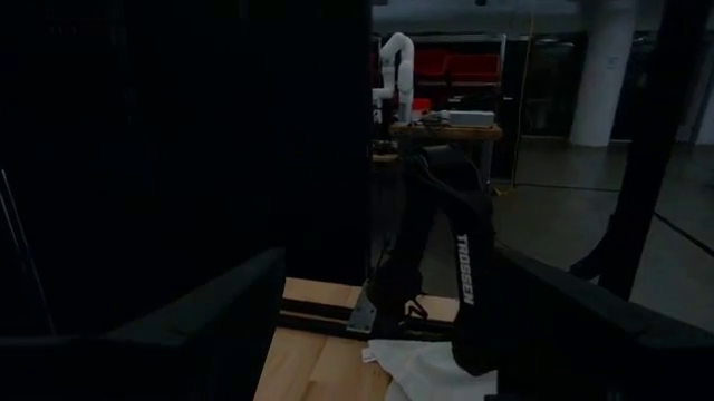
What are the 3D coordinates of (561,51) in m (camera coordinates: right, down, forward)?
(2.360, -1.781, 4.177)

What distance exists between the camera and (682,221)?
9.250 ft

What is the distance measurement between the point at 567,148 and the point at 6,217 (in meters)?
5.154

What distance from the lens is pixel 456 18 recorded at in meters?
4.022

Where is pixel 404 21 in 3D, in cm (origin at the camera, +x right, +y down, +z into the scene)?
(51.7, -210.8, 414.7)

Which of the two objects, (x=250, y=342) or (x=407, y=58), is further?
(x=407, y=58)

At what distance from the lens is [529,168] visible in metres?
3.950

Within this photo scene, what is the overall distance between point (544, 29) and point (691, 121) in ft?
6.054

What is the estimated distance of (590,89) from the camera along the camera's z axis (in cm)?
408.3

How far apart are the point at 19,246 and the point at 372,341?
4.308 feet

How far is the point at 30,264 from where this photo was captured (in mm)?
1264

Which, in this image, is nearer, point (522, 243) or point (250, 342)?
point (250, 342)

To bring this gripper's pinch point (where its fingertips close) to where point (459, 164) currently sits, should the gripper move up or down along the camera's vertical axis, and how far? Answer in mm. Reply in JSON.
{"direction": "up", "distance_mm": 73}

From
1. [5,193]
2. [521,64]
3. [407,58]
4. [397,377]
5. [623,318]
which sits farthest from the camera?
[521,64]

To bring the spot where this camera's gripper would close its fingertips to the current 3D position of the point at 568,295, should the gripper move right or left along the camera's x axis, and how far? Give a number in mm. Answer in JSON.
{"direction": "right", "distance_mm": 34}

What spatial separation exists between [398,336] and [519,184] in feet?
11.054

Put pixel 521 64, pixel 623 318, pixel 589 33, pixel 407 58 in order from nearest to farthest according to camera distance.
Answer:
pixel 623 318, pixel 407 58, pixel 521 64, pixel 589 33

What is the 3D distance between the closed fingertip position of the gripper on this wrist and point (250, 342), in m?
0.047

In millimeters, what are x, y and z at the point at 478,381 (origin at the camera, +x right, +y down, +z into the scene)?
(188, 282, 568)

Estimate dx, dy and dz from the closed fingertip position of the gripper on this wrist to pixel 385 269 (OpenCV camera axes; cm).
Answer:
(3.6, 9.8, 53.9)

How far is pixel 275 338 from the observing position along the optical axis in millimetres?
726

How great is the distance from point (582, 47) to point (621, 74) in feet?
1.703

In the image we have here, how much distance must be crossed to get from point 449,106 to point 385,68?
0.566m

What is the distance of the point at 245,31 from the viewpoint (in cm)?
124.7

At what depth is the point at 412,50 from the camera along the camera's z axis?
2208mm

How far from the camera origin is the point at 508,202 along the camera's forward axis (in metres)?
3.431

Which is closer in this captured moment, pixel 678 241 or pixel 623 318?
pixel 623 318
